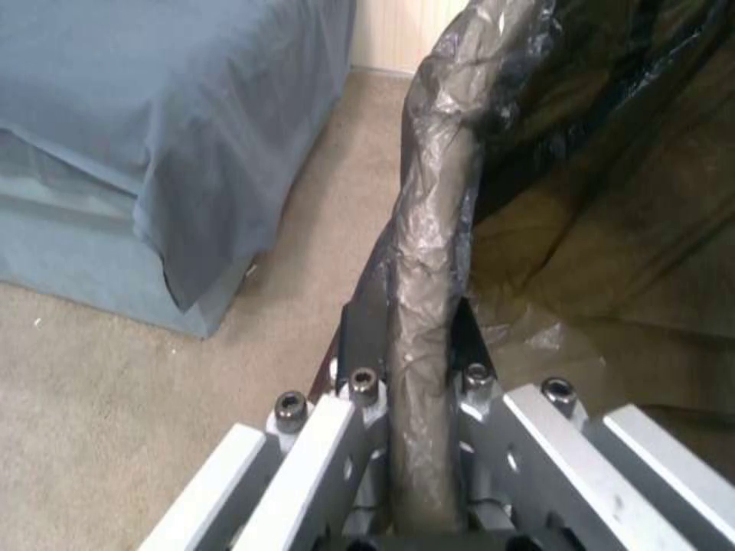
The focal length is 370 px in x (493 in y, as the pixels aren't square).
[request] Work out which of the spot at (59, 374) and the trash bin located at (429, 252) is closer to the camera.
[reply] The trash bin located at (429, 252) is the nearer one.
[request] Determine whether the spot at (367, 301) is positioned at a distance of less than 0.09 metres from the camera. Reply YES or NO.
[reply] NO
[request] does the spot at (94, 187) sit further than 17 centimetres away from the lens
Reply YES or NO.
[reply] YES
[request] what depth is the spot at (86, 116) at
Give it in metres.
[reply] 0.337 metres from the camera.
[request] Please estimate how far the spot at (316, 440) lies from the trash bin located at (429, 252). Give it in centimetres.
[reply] It comes to 5.0 centimetres.
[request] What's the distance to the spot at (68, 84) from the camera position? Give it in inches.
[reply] About 13.6 inches from the camera.
